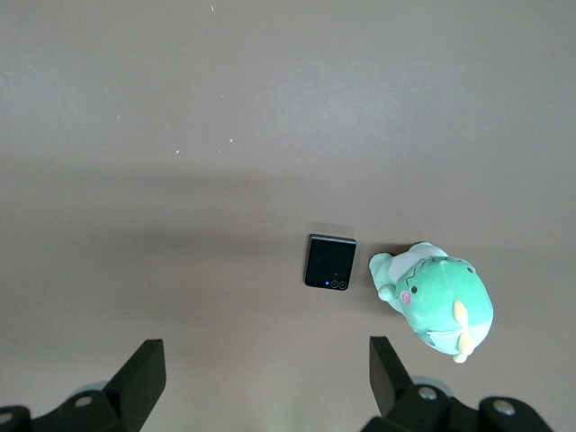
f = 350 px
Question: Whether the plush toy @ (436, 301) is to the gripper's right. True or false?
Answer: true

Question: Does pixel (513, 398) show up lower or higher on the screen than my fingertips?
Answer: In the picture, pixel (513, 398) appears lower than the fingertips.

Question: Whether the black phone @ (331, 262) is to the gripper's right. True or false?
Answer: true

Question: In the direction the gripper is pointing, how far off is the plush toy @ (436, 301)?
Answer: 0.211 m along the approach axis.

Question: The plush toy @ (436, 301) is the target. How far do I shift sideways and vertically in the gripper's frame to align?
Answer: The in-plane displacement from the gripper axis to the plush toy @ (436, 301) amounts to 0.175 m right and 0.058 m down.

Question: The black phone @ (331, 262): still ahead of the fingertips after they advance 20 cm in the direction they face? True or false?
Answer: true

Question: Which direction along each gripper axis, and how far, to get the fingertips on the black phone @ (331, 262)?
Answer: The gripper should go 0.079 m right, 0.054 m down and 0.374 m forward.

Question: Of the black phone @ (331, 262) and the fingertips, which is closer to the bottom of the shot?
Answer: The fingertips are nearer the bottom of the shot than the black phone @ (331, 262).

